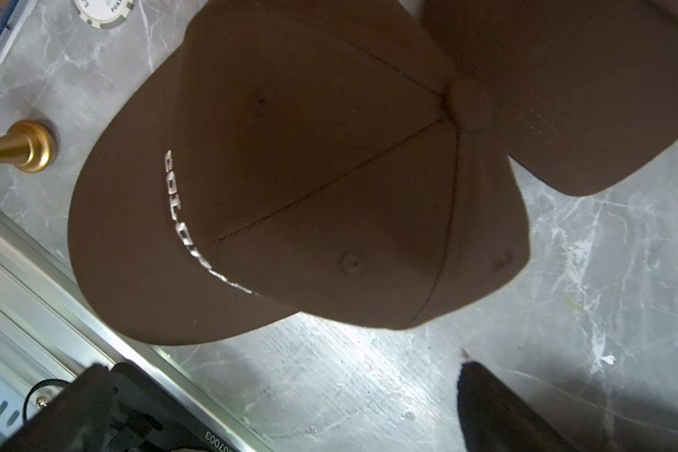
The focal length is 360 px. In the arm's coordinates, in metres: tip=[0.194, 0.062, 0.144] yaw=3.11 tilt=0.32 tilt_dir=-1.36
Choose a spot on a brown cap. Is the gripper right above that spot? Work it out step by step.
Brown cap: at (292, 180)
Spot straight below the gripper: (296, 308)
Error right in the picture ≈ 0.000 m
Error up in the picture ≈ 0.047 m
Picture right, in the arm's axes = (cos(yaw), sin(yaw)) = (cos(3.11), sin(3.11)) = (-1.000, 0.032)
Picture up, in the arm's axes = (-sin(yaw), cos(yaw)) = (-0.032, -1.000)
Move = error right × picture right + error up × picture up = 0.000 × (-1.000, 0.032) + 0.047 × (-0.032, -1.000) = (-0.002, -0.047) m
Target = tip + move = (0.194, 0.062) + (-0.002, -0.047) = (0.192, 0.015) m
Length of the move = √((-0.002)² + (-0.047)²) = 0.047 m
Lined up (within 0.02 m)? 0.047 ≥ 0.02, so no
